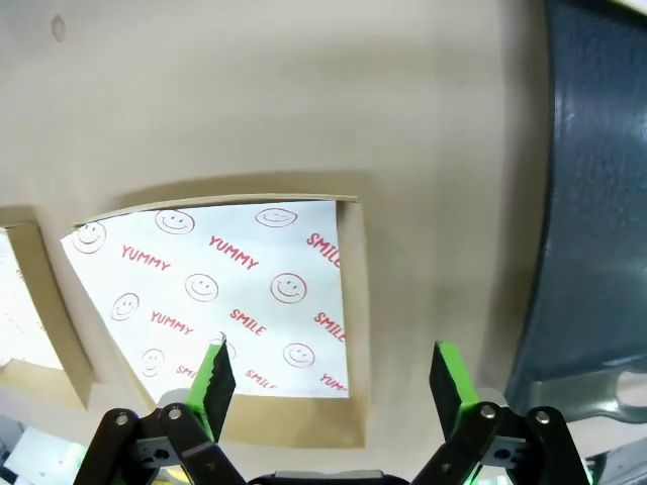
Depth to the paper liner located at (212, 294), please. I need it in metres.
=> about 0.18 m
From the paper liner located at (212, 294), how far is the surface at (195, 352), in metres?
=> about 0.05 m
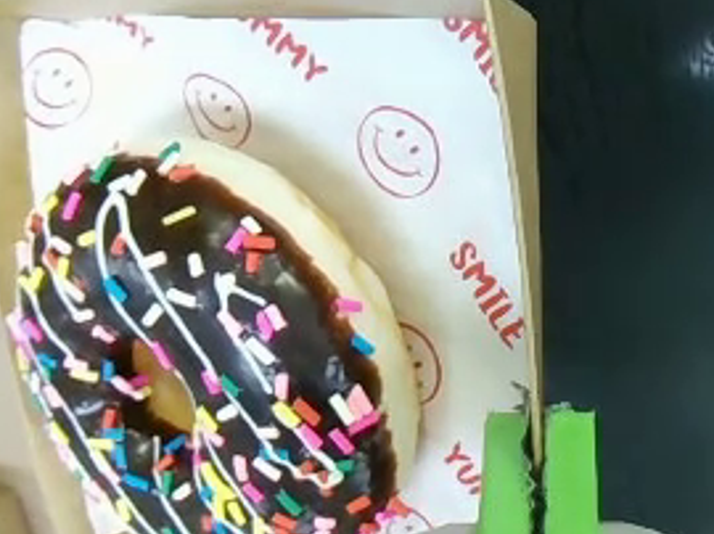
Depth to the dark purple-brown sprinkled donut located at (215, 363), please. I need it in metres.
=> about 0.17 m
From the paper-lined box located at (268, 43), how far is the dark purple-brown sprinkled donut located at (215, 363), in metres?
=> about 0.06 m
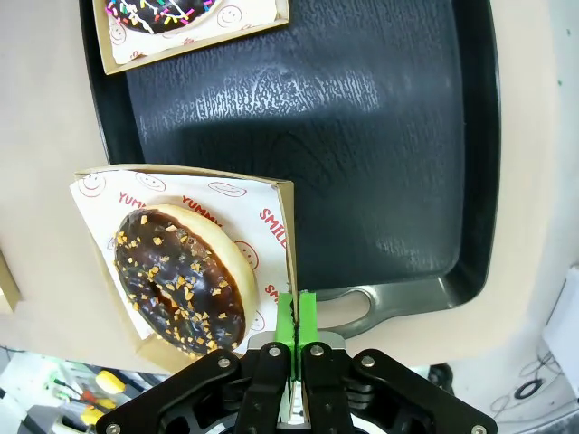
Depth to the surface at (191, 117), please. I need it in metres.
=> about 0.23 m
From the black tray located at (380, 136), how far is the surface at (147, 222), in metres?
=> about 0.17 m
